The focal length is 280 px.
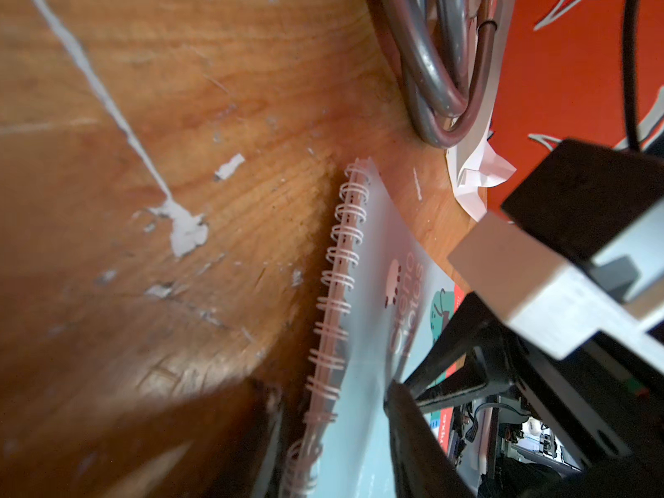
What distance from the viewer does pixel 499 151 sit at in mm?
585

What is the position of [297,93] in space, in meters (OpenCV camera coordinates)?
(-0.012, -0.051, 0.097)

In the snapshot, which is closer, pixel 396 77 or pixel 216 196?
pixel 216 196

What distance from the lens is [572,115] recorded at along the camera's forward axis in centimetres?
50.2

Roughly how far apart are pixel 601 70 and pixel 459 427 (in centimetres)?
57.2

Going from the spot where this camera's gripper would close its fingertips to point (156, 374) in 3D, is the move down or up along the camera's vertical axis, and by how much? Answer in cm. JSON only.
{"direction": "up", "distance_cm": 2.1}

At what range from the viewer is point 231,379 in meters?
0.08

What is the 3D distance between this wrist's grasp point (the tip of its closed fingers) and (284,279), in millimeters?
41

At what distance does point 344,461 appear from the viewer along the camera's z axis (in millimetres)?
117

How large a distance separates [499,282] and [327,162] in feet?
0.24

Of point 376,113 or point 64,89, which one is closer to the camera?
point 64,89

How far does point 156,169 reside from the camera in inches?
2.39

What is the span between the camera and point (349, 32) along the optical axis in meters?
0.12

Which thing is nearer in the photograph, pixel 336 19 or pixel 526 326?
pixel 526 326

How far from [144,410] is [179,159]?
5.4cm

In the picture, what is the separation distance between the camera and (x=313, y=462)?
90 mm

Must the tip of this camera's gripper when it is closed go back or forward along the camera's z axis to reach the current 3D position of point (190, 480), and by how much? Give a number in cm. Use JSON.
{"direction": "back", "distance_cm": 2.5}

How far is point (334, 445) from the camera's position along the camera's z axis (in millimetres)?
107

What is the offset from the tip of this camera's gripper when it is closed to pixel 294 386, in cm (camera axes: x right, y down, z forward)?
(-1.2, -0.1, 0.8)

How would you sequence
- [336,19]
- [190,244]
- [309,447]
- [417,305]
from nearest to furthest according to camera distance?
[190,244] < [309,447] < [336,19] < [417,305]

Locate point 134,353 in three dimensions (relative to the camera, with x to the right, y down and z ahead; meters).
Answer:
(-0.043, 0.021, 0.060)

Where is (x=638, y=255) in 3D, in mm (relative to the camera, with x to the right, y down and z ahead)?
(71, 1, 66)

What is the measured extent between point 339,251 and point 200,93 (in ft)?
0.22

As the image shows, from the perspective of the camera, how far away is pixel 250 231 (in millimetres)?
83

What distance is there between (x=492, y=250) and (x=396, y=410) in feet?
0.18

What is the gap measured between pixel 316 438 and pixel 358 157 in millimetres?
110

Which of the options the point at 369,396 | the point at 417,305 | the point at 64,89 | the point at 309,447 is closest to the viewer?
the point at 64,89
